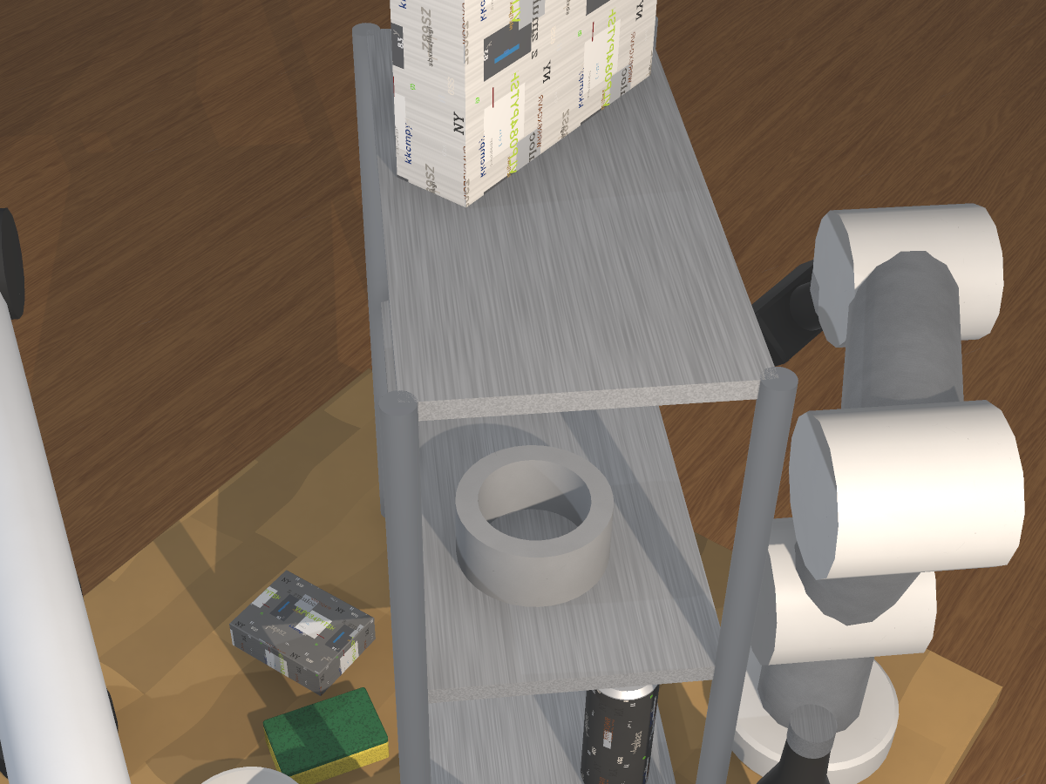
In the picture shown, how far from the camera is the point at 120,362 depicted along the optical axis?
2580 millimetres

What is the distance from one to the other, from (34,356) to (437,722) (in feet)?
5.178

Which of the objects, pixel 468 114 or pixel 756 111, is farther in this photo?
pixel 756 111

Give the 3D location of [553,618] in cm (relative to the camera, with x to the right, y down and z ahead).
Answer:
(2.0, 14.9, 101.1)

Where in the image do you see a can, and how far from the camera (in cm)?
[618,734], 112.8 cm

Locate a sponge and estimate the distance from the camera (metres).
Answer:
(327, 738), 1.211 metres

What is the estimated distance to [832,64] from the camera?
3.395 metres

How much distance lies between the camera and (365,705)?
1.236 m

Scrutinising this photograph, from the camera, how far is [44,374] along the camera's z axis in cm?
255.4

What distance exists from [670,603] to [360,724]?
1.072 ft

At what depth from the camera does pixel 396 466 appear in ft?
2.694

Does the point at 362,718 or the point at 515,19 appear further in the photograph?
the point at 362,718

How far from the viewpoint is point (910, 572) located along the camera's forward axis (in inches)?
39.04

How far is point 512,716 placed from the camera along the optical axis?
4.089ft

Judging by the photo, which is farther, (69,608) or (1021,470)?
(1021,470)

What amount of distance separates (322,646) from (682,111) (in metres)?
2.171

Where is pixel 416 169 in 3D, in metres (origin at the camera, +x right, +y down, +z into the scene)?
(-0.066, -0.138, 0.950)

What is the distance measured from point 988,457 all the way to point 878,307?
7.94 inches

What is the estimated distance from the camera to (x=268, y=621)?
129.7cm
